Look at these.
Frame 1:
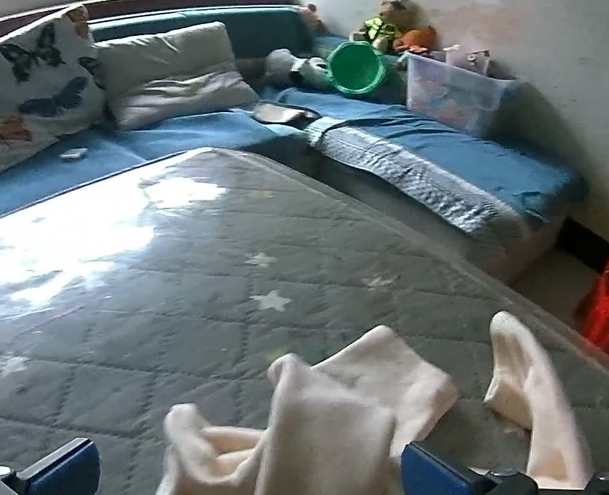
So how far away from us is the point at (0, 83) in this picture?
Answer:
~1.33 m.
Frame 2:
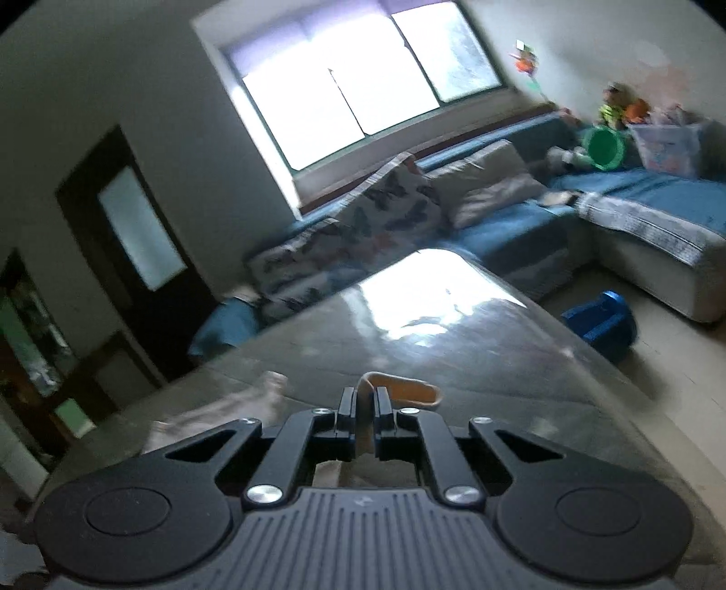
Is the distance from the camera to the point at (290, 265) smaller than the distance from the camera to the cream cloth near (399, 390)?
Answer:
No.
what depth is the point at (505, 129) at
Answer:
~1.82 m.
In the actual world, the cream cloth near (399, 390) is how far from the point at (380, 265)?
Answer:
~1.64 m.
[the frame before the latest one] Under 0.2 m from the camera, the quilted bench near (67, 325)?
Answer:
No.
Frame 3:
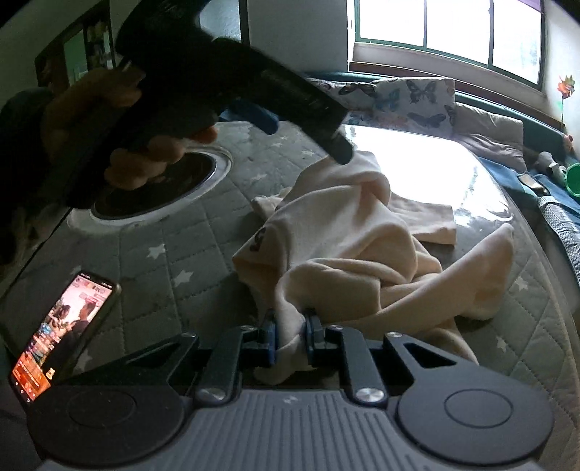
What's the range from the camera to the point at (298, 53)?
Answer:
~1.65 m.
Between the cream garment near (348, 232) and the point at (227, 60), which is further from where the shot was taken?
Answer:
The cream garment near (348, 232).
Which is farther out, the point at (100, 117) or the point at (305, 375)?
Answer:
The point at (305, 375).
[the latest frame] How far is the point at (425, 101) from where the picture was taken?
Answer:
~1.41 m.
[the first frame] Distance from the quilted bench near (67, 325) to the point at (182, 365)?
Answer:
~0.10 m.
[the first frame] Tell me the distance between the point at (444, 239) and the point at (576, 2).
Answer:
~1.10 m.
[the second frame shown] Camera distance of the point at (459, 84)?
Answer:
~2.25 m.
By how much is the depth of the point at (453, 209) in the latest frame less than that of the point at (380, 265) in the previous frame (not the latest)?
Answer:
1.47 m.
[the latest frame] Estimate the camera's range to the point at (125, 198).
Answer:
~0.39 m.
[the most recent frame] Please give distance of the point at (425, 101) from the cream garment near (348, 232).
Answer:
~1.78 m.
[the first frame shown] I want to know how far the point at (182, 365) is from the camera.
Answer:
~0.30 m.
